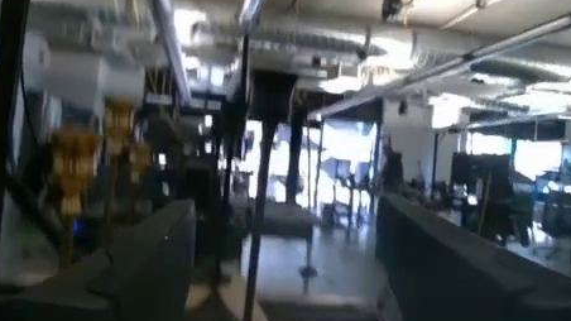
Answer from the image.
By how much, and which way, is the holders at pixel (78,166) off to the side of the gripper? In millimetres, please. Reply in plain English.
For the fingers to line up with the holders at pixel (78,166), the hand should shift 104 millimeters left.
Along the approach direction, how far must the gripper still advance to reach the holders at pixel (78,166)? In millimetres, please. Reply in plain English.
The axial distance from the jaws to the holders at pixel (78,166) is 108 millimeters.
